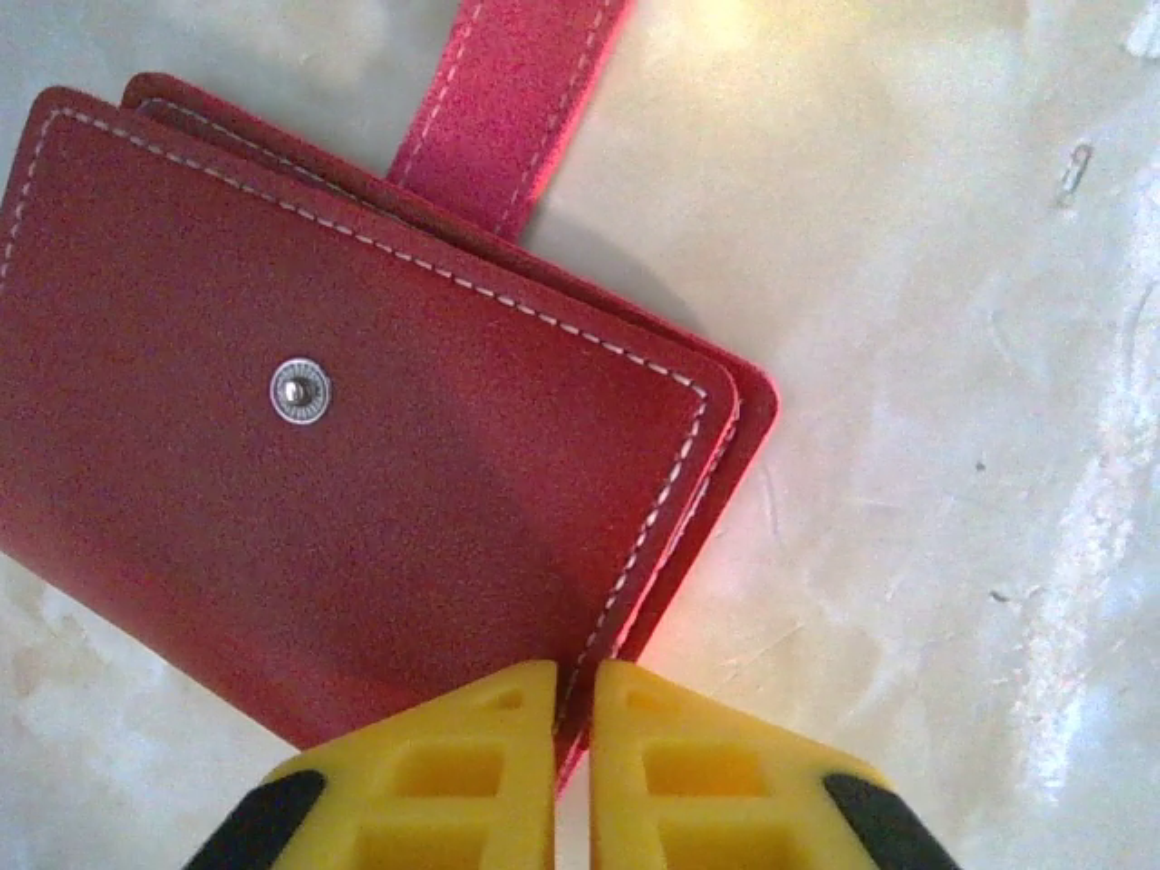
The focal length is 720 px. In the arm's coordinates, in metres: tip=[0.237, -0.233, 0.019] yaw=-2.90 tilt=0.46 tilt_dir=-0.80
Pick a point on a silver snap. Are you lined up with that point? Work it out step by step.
Silver snap: at (299, 385)
Spot straight below the gripper: (588, 676)
Error right in the picture ~ -0.035 m
Error up in the picture ~ 0.042 m
Picture right, in the arm's axes = (cos(yaw), sin(yaw)) = (cos(-2.90), sin(-2.90)) = (-0.971, -0.239)
Picture up, in the arm's axes = (-sin(yaw), cos(yaw)) = (0.239, -0.971)
Move = error right * picture right + error up * picture up = -0.035 * (-0.971, -0.239) + 0.042 * (0.239, -0.971) = (0.044, -0.032) m
Target = tip + move = (0.237, -0.233) + (0.044, -0.032) = (0.281, -0.265) m
Distance to move = sqrt(0.044**2 + (-0.032)**2) = 0.054 m
Lined up (within 0.02 m)? 0.054 >= 0.02, so no
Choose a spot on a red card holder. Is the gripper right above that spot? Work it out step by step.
Red card holder: at (521, 463)
Spot straight below the gripper: (588, 676)
Error right in the picture ~ -0.005 m
Error up in the picture ~ 0.032 m
Picture right, in the arm's axes = (cos(yaw), sin(yaw)) = (cos(-2.90), sin(-2.90)) = (-0.971, -0.239)
Picture up, in the arm's axes = (-sin(yaw), cos(yaw)) = (0.239, -0.971)
Move = error right * picture right + error up * picture up = -0.005 * (-0.971, -0.239) + 0.032 * (0.239, -0.971) = (0.013, -0.030) m
Target = tip + move = (0.237, -0.233) + (0.013, -0.030) = (0.250, -0.263) m
Distance to move = sqrt(0.013**2 + (-0.030)**2) = 0.033 m
Lined up (within 0.02 m)? 0.033 >= 0.02, so no
